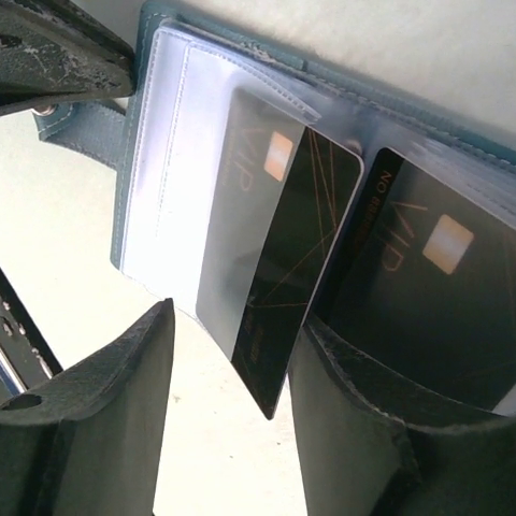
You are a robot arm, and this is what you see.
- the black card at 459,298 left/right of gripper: Right
